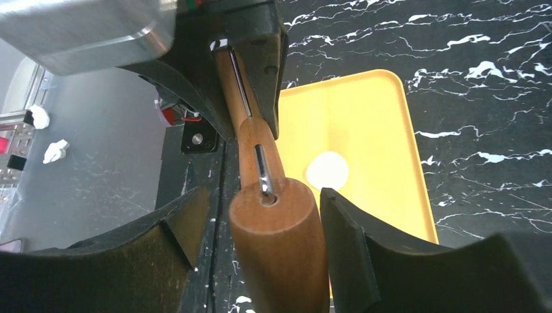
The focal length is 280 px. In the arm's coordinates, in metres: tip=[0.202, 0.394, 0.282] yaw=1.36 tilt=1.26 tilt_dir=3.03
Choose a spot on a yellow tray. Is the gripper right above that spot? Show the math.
Yellow tray: pixel (344, 114)
Where the gripper would land: (261, 192)
Error right in the picture ~ 0.043 m
Error up in the picture ~ 0.178 m
Picture right, in the arm's axes = (cos(yaw), sin(yaw)) = (cos(1.36), sin(1.36)) = (0.209, 0.978)
Picture up, in the arm's axes = (-sin(yaw), cos(yaw)) = (-0.978, 0.209)
Move = error right * picture right + error up * picture up = 0.043 * (0.209, 0.978) + 0.178 * (-0.978, 0.209) = (-0.165, 0.079) m
Target = tip + move = (0.202, 0.394) + (-0.165, 0.079) = (0.037, 0.473) m
Length of the move = sqrt((-0.165)**2 + 0.079**2) = 0.183 m
Lined up (within 0.02 m)? 0.183 >= 0.02, so no
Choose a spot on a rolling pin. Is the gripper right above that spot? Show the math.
Rolling pin: pixel (275, 218)
Where the gripper would land: (261, 192)
Error right in the picture ~ 0.024 m
Error up in the picture ~ -0.023 m
Picture right, in the arm's axes = (cos(yaw), sin(yaw)) = (cos(1.36), sin(1.36)) = (0.209, 0.978)
Picture up, in the arm's axes = (-sin(yaw), cos(yaw)) = (-0.978, 0.209)
Move = error right * picture right + error up * picture up = 0.024 * (0.209, 0.978) + (-0.023) * (-0.978, 0.209) = (0.028, 0.019) m
Target = tip + move = (0.202, 0.394) + (0.028, 0.019) = (0.230, 0.413) m
Length of the move = sqrt(0.028**2 + 0.019**2) = 0.034 m
Lined up (within 0.02 m)? 0.034 >= 0.02, so no
